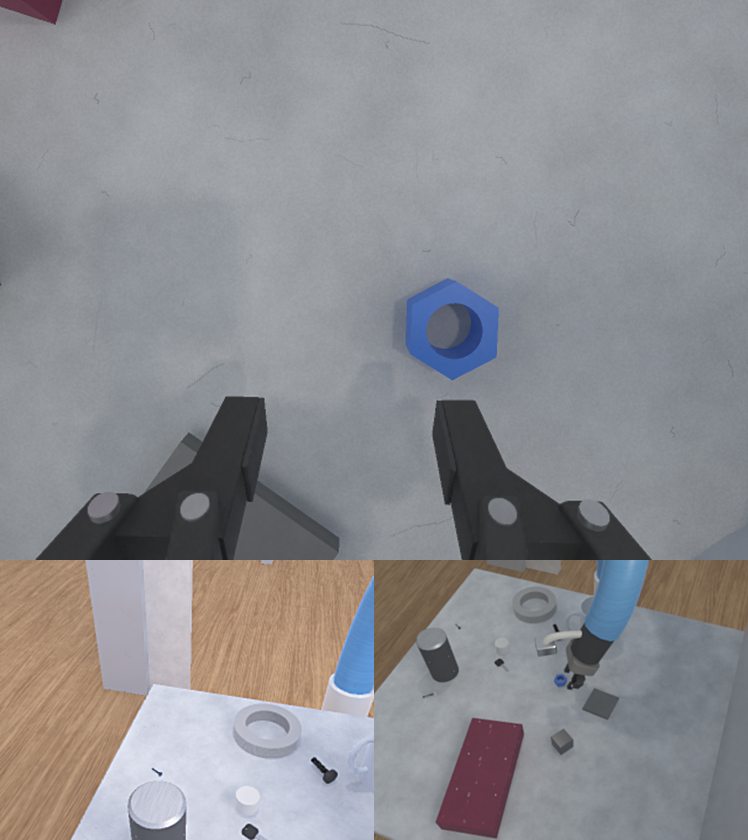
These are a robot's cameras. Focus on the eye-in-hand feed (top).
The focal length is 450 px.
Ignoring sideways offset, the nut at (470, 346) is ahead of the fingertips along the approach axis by 1.4 in.
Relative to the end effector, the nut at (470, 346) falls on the right.
